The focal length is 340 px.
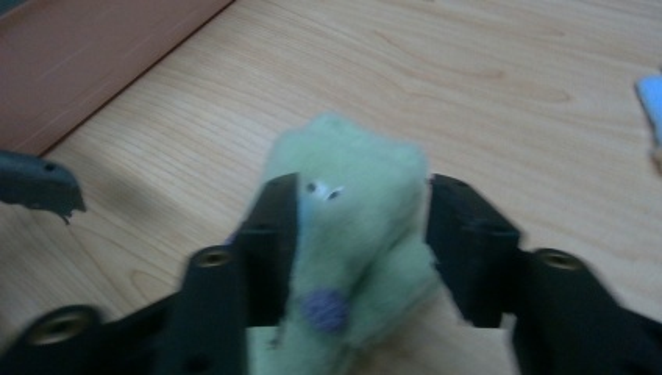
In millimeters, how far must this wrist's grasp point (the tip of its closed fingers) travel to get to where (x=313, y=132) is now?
40

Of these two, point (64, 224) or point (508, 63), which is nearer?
point (64, 224)

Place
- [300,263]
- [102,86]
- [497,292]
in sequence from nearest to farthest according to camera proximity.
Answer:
[497,292] → [300,263] → [102,86]

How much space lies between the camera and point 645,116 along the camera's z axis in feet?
0.662

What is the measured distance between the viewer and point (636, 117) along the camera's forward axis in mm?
202

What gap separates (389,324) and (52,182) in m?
0.133

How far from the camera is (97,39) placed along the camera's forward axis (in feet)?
0.666

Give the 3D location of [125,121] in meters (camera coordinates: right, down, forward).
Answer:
(-0.134, -0.043, 0.220)

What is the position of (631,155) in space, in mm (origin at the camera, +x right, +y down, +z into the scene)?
(169, -18, 189)

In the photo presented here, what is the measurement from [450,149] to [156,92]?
7.76 inches

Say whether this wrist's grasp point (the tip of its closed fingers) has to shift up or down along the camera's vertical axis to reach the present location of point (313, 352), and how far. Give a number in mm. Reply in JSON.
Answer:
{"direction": "down", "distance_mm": 41}

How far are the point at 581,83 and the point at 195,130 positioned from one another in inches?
9.83

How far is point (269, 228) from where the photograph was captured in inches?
2.84

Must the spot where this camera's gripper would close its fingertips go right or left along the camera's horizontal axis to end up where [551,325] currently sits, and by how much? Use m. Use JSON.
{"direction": "right", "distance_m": 0.027}

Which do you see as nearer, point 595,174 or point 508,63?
point 595,174

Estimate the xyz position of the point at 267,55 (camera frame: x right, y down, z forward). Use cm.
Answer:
(-4.6, -9.6, 24.8)

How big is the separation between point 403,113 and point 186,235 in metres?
0.145

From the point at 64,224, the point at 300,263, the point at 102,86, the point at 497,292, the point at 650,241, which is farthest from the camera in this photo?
the point at 102,86

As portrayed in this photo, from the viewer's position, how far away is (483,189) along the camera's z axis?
0.599 ft

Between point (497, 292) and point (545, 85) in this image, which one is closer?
point (497, 292)

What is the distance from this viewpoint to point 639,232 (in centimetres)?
16.6

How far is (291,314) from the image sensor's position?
0.104 m

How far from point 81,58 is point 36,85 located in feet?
0.094

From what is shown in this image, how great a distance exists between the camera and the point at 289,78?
0.234m

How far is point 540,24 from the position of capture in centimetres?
25.2

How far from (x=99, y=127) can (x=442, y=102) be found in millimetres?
222

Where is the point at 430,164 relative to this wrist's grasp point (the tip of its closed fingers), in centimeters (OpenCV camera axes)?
(4.8, -1.9, 8.0)
